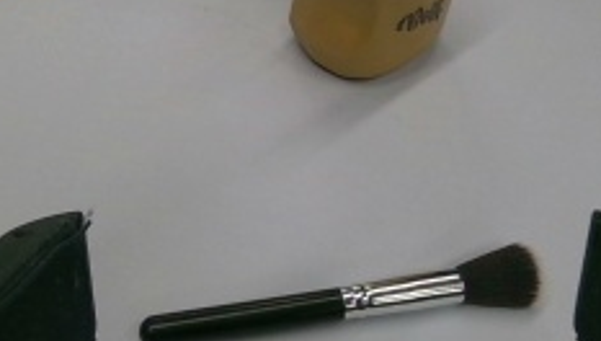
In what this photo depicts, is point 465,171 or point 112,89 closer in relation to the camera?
point 465,171

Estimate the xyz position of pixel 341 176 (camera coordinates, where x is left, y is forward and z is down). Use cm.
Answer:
(-1.8, 25.5, 0.3)

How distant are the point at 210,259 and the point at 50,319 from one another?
148 millimetres

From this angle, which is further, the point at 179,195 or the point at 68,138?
the point at 68,138

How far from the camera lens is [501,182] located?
10.05 inches

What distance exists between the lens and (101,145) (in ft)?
0.870

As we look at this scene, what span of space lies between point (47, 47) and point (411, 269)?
0.234 m

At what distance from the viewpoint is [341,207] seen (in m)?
0.244

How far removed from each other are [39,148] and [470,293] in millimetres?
204

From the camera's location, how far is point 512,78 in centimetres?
30.2

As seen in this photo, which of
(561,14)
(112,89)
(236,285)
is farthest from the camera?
(561,14)

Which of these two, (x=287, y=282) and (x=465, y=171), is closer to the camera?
(x=287, y=282)

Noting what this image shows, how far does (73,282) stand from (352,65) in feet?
0.730

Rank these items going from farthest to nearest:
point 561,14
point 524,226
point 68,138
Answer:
point 561,14 → point 68,138 → point 524,226

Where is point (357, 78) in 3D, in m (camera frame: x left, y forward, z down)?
(-0.029, 0.299, -0.048)

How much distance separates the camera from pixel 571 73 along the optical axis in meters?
0.305

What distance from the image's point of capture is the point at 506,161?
263mm

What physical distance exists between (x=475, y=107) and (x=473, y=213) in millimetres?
68

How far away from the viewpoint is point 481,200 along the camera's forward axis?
0.248 m

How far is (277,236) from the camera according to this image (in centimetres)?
23.3

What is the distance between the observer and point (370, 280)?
221 mm

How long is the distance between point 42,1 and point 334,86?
7.55 inches

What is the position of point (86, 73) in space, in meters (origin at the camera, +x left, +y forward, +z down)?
(0.115, 0.299, -0.052)
